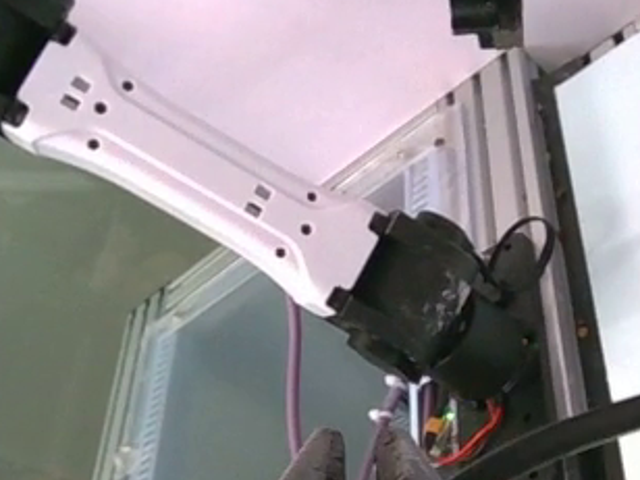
Give me the depth of point (134, 9).
A. 0.505 m
B. 0.767 m
B. 0.767 m
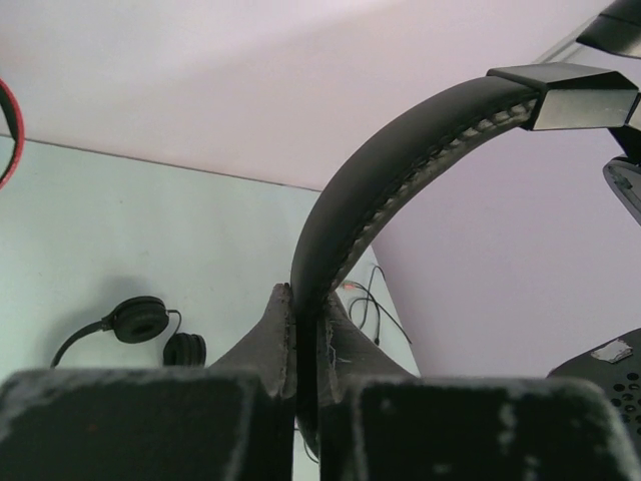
Give me the depth of point (287, 260).
A. 0.413 m
B. 1.794 m
C. 3.740 m
D. 0.861 m
D. 0.861 m
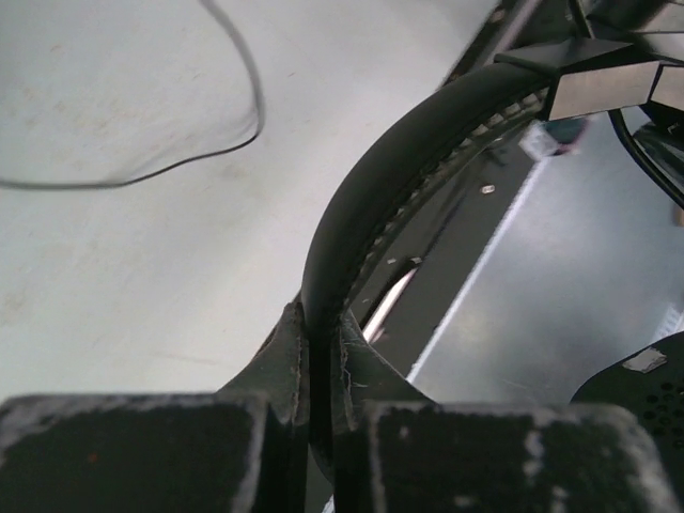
Give me the depth of point (678, 462).
A. 1.403 m
B. 0.327 m
C. 0.677 m
D. 0.158 m
D. 0.158 m
